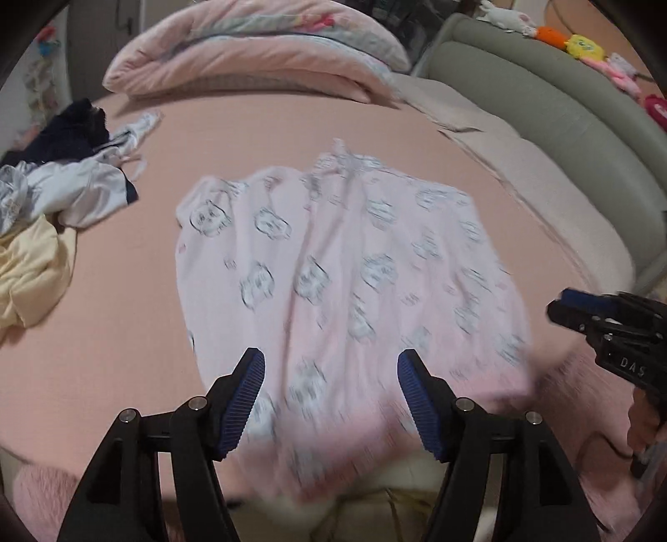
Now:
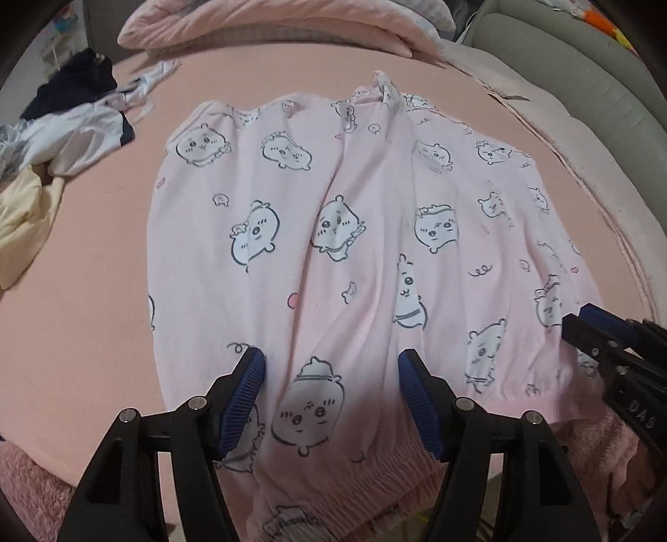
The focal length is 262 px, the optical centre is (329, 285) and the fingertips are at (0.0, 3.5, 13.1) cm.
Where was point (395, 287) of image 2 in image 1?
[350, 315]
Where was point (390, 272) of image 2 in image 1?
[346, 306]
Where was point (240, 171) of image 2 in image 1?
[239, 238]
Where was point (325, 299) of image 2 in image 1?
[306, 327]
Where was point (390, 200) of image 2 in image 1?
[346, 256]
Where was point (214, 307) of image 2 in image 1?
[235, 336]
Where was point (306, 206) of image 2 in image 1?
[289, 265]
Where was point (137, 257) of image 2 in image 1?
[169, 303]
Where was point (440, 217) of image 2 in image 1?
[381, 264]
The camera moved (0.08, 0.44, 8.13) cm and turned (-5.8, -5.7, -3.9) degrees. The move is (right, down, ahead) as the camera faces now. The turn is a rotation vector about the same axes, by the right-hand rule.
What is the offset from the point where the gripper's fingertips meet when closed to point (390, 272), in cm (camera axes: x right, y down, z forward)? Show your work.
Same point in image 1: (346, 306)
Lens distortion: too large to triangulate
Depth: about 12.0 cm
Right of the camera = (x - centre x) * depth / focal length = (390 - 329) * 12.0 / 262 = 2.8 cm
Down from the camera = (y - centre y) * depth / focal length = (272 - 285) * 12.0 / 262 = -0.6 cm
From the fingertips = (right, down, depth) - fingertips = (2.8, -0.6, 12.0) - (0.0, 3.5, 13.1) = (2.8, -4.1, -1.1) cm
Would closing now pinch that exact spot? no
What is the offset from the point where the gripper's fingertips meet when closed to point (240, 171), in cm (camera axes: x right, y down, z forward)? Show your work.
Same point in image 1: (239, 238)
Lens distortion: too large to triangulate
Depth: about 14.2 cm
Right of the camera: about -5.4 cm
Down from the camera: about -6.9 cm
From the fingertips = (right, down, depth) - fingertips = (-5.4, -6.9, 14.2) - (0.0, 3.5, 13.1) = (-5.4, -10.4, 1.1) cm
Would closing now pinch that exact spot? no
